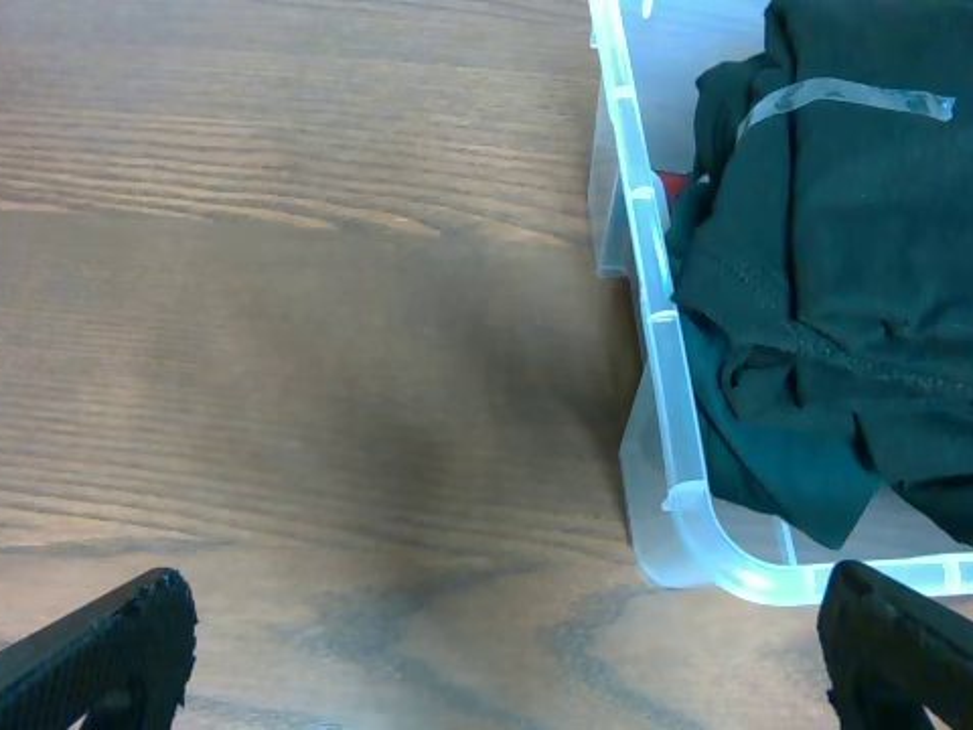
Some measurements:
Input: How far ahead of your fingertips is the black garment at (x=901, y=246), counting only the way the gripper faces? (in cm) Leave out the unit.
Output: 12.2
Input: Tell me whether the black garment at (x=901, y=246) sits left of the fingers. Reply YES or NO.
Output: NO
